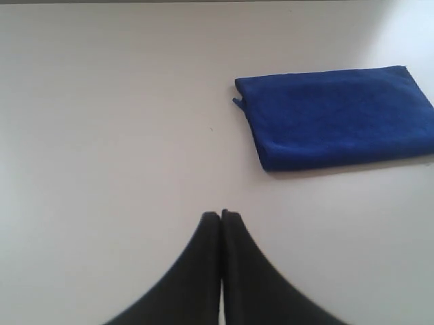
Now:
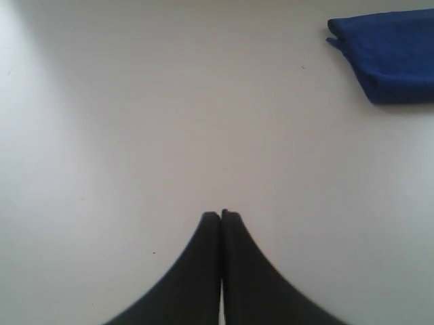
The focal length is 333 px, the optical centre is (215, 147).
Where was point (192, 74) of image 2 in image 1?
[111, 134]
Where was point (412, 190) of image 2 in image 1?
[286, 256]
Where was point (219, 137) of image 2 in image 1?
[136, 208]
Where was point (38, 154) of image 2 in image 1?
out of view
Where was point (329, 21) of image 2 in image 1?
[236, 80]
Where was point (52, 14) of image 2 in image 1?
out of view
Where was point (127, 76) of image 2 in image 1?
[45, 137]
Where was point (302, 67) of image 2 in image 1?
[211, 129]
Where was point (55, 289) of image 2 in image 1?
out of view
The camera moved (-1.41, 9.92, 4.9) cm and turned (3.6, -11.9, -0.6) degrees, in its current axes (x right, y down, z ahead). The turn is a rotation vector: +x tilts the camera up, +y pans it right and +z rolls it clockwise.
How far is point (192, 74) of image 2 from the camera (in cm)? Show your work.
In image 1: (111, 134)
Lens distortion: small
Corrected for the turn = (111, 134) rotated by (-3.6, 11.9, 0.6) degrees = (183, 154)
Shift in y = 154 - 74 = 80 px
Pixels from centre = 154 - 147 = 7 px
Depth = (focal length * move down - pixels from centre * move ahead) / shift = (333 * 9.92 - 7 * 4.9) / 80 = (3303.36 - 34.3) / 80 = 3269.06 / 80 = 40.9 cm
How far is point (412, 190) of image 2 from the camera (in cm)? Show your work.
In image 1: (286, 256)
Lens distortion: small
Corrected for the turn = (286, 256) rotated by (-3.6, 11.9, 0.6) degrees = (364, 290)
Shift in y = 290 - 190 = 100 px
Pixels from centre = 290 - 147 = 143 px
Depth = (focal length * move down - pixels from centre * move ahead) / shift = (333 * 9.92 - 143 * 4.9) / 100 = (3303.36 - 700.7) / 100 = 2602.66 / 100 = 26.0 cm
